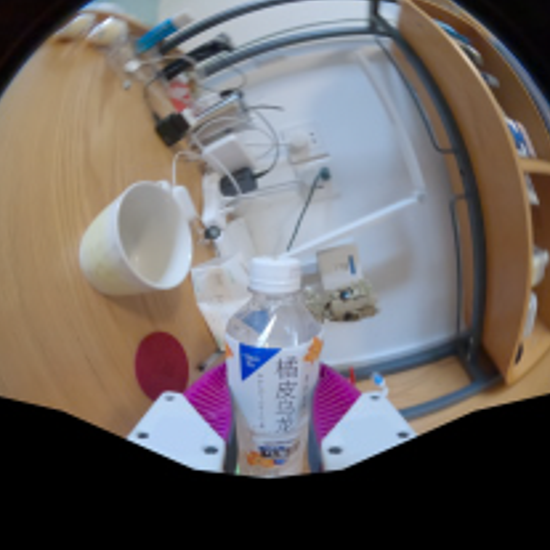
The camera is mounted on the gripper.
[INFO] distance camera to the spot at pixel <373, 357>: 532 millimeters
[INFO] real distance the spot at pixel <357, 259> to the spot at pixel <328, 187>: 159 millimeters
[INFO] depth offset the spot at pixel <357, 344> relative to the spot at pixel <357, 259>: 101 millimeters
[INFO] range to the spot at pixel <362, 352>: 538 millimeters
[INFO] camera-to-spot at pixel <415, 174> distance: 324 millimeters
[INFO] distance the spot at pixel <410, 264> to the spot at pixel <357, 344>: 232 millimeters
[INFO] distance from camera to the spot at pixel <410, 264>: 455 millimeters
